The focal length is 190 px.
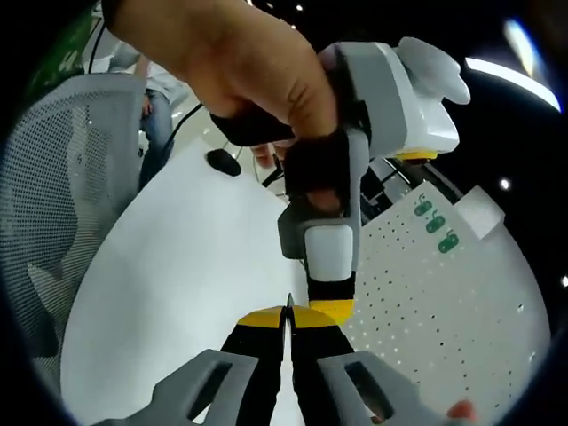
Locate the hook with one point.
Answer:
(288, 309)

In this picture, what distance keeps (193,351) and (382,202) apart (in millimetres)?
3981

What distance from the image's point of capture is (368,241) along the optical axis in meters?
0.396

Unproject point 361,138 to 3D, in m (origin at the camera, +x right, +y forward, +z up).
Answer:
(0.028, 0.063, 0.031)

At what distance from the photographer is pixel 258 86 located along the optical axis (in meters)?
0.064

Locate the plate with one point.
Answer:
[444,302]

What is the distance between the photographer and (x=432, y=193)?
0.315 m

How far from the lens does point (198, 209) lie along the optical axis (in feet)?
1.021

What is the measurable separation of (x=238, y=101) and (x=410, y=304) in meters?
0.356

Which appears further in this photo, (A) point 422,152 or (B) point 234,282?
(B) point 234,282

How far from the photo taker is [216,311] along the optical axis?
226 millimetres

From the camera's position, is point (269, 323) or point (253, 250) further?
point (253, 250)

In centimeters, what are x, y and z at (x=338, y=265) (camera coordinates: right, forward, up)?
(2.3, 7.9, -2.0)

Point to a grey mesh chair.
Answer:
(53, 222)

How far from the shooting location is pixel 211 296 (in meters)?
0.235

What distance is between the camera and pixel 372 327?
27.5cm

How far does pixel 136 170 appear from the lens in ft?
0.738

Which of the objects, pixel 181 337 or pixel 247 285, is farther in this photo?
pixel 247 285

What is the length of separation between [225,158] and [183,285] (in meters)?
0.318

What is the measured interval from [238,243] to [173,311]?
0.597 ft
